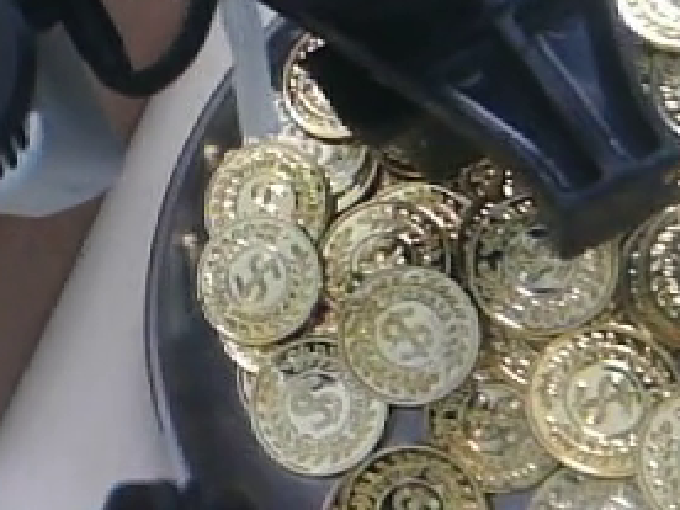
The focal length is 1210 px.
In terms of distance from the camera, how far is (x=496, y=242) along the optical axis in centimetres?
30.1

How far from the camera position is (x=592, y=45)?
216mm

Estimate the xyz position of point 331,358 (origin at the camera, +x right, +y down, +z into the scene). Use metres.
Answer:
(-0.002, 0.026, 0.302)

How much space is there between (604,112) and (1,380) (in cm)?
18.6

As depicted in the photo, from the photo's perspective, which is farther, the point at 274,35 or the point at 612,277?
the point at 274,35

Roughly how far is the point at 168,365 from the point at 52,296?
0.05 m

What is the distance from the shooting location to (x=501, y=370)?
294mm

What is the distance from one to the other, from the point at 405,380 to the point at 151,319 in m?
0.07

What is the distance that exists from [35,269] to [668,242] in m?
0.16

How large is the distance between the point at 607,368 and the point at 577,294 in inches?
0.71

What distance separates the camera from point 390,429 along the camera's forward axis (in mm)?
297

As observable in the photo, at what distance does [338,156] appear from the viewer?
0.32m

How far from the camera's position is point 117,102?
338 mm

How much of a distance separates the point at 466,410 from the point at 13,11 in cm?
15.6

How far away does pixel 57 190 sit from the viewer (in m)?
0.20

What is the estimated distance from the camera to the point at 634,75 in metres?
0.22

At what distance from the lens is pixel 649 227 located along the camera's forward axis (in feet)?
0.96

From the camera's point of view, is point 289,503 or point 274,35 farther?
point 274,35

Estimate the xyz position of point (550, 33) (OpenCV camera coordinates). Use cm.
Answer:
(3.6, -3.8, 21.5)

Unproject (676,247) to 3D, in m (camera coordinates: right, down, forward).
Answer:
(0.076, -0.002, 0.290)

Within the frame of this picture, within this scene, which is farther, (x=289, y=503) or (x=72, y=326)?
(x=72, y=326)
